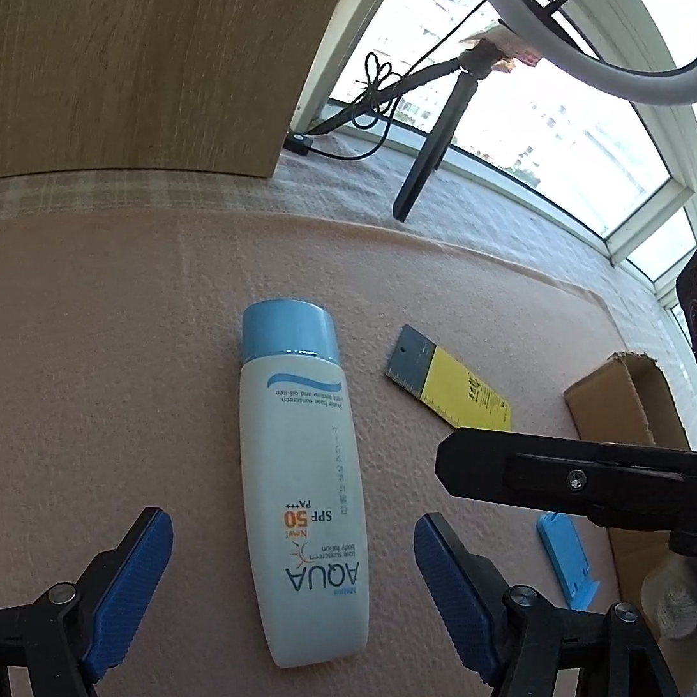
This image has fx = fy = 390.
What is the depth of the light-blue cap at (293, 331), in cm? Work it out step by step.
True size ≈ 4.0 cm
Edge pixels: (242, 331), (335, 332)
Apparent size = √((335 − 242)² + (332 − 331)²) = 93 px
Depth = focal length × true size ÷ apparent size = 390 × 4.0 ÷ 93 = 16.8 cm
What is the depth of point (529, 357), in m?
0.27
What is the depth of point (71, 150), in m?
0.18
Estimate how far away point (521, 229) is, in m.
0.43
